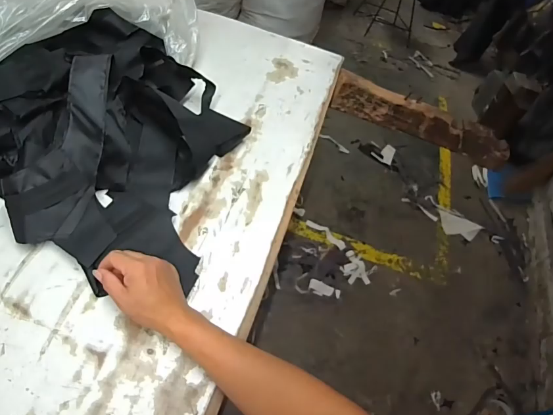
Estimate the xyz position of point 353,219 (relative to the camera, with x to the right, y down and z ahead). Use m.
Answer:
(0.321, 0.055, 1.685)

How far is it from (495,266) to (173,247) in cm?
165.2

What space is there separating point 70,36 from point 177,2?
227 mm

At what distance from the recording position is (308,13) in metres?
1.544

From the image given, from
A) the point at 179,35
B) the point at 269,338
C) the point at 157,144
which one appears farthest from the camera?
the point at 269,338

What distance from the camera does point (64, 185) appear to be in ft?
1.620

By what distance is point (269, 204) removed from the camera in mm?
638

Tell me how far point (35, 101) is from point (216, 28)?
477 mm

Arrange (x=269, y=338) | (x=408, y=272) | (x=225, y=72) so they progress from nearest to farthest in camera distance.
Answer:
(x=225, y=72)
(x=269, y=338)
(x=408, y=272)

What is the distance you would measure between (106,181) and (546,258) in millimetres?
1897

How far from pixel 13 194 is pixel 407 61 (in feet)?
8.541

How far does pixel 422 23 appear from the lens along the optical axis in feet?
9.568

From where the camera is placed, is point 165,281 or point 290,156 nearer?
point 165,281

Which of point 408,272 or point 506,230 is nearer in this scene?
point 408,272

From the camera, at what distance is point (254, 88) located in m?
0.788

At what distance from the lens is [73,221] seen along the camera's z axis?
0.510 meters

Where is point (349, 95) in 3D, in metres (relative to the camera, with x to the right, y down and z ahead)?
(0.175, -0.263, 0.931)

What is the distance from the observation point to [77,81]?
1.715 ft

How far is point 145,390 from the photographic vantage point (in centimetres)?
43.9

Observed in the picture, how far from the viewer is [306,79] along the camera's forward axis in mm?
834

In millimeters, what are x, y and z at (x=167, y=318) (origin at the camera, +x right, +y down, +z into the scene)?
(-124, 131, 448)

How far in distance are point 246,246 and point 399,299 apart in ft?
3.561

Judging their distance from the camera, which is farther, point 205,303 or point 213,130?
point 213,130
